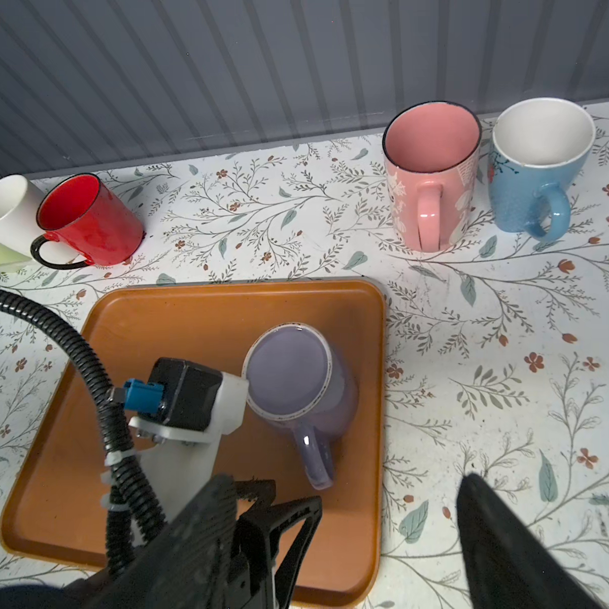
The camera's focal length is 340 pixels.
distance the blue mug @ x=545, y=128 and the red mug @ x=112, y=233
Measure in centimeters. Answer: They're about 52.1 cm apart.
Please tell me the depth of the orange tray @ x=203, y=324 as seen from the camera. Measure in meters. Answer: About 0.404 m from the camera.
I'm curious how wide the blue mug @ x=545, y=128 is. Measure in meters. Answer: About 0.071 m.
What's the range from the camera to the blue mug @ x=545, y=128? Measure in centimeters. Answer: About 32.9 cm.
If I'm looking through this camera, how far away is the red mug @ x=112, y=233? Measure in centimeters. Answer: Approximately 45.1 cm.
